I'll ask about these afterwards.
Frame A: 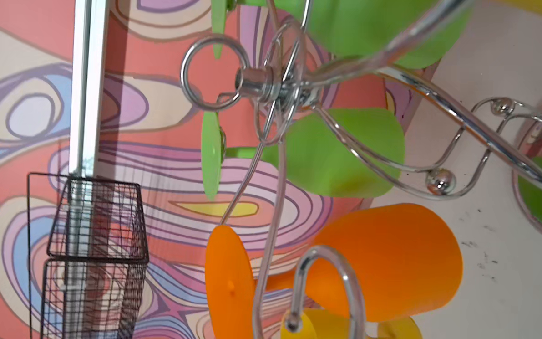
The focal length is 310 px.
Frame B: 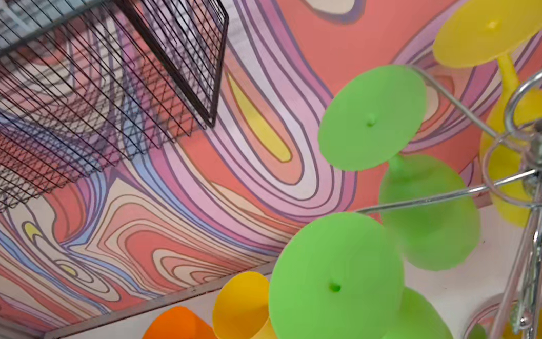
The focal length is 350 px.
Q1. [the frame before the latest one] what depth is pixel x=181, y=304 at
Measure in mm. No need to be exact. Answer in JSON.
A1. {"answer_mm": 553}

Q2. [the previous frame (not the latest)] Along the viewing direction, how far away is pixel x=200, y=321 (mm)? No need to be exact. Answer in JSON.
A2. {"answer_mm": 585}

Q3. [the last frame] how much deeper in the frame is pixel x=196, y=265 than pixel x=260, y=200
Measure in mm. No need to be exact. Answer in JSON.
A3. {"answer_mm": 114}

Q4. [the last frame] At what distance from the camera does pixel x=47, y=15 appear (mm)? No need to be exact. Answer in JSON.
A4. {"answer_mm": 368}

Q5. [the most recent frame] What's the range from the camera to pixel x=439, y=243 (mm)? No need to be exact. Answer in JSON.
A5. {"answer_mm": 250}

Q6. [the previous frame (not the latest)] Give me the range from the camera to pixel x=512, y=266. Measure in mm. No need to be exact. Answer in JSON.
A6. {"answer_mm": 356}

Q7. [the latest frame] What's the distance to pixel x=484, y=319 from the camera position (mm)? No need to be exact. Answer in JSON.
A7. {"answer_mm": 377}

